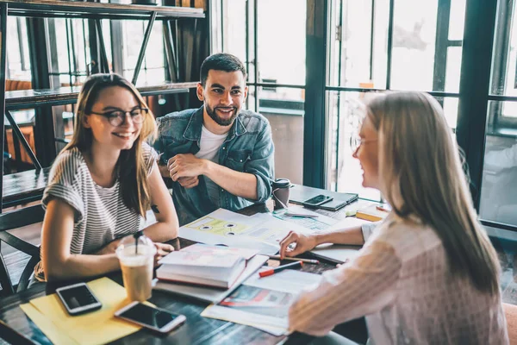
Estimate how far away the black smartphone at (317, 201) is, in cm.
191.8
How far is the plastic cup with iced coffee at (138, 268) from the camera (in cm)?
112.8
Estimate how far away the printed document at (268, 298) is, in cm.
113.1
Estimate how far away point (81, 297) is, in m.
1.125
